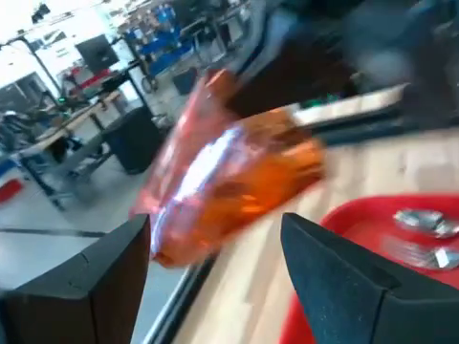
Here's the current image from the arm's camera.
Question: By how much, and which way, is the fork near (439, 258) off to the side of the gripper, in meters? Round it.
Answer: 0.22 right

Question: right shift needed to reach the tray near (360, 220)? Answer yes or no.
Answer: Yes

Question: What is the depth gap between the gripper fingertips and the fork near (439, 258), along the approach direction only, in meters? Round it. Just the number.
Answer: 0.15

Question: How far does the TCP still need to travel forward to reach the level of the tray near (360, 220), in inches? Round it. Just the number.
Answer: 9

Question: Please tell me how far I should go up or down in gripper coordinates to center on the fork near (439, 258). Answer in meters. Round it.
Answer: 0.12 down

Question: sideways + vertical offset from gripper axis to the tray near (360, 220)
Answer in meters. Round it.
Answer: 0.19 right; 0.12 down

